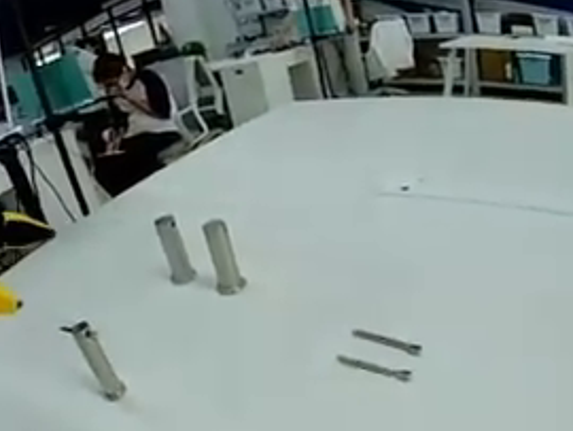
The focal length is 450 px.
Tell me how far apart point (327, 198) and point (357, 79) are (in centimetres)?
408.4

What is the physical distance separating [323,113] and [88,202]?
1518mm

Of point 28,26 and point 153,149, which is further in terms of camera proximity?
point 153,149

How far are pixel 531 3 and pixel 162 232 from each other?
504.7 cm

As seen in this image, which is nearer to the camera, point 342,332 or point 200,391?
point 200,391

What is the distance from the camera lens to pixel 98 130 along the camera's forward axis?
2.571 meters

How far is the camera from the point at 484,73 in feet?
14.620

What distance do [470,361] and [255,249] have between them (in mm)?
251

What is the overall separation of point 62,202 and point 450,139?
5.951 feet

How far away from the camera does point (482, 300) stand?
0.320 m

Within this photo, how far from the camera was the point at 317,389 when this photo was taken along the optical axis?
0.873 ft

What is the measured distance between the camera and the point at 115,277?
462mm

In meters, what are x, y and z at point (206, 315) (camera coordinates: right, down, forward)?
(-0.066, 0.083, 0.364)

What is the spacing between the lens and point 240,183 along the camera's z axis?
2.145 ft

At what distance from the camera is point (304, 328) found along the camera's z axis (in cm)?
32.6

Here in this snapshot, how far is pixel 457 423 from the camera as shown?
0.222 metres

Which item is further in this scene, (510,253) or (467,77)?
(467,77)

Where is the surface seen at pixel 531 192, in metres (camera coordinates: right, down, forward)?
(0.289, -0.041, 0.478)

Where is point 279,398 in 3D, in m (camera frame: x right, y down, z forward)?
(-0.003, 0.113, 0.265)

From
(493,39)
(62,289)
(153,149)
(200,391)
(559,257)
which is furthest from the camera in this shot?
(493,39)

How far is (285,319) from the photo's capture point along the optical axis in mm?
341

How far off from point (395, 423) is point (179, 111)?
8.496 ft

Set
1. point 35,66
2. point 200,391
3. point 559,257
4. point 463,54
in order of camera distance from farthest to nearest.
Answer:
1. point 463,54
2. point 35,66
3. point 559,257
4. point 200,391
